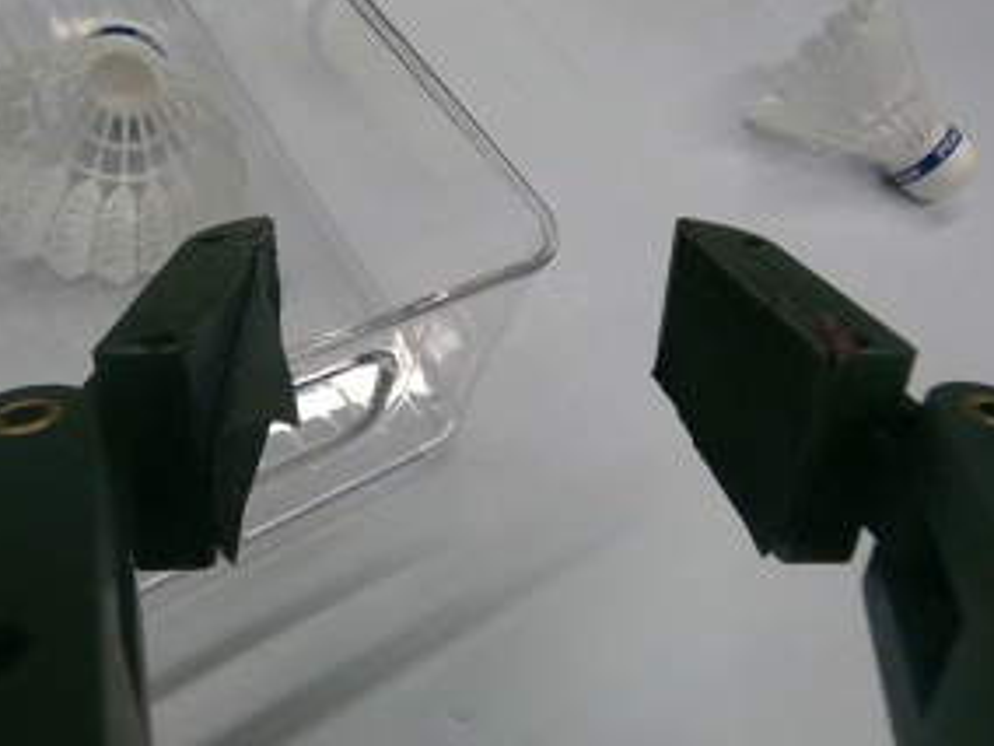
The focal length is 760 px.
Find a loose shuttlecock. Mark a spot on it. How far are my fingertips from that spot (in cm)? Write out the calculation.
Where the fingertips would meet: at (469, 293), depth ≈ 10.8 cm
Loose shuttlecock: at (873, 92), depth ≈ 26.2 cm
Ahead = object depth - fingertip depth = 26.2 - 10.8 = 15.4 cm
Right of the fingertips ≈ 14.7 cm
Down from the fingertips ≈ -7.7 cm
Total distance = √(ahead² + right² + down²) = √(15.4² + 14.7² + (-7.7)²) = 22.6 cm
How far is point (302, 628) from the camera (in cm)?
16.3
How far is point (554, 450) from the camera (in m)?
0.200
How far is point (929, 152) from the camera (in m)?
0.273
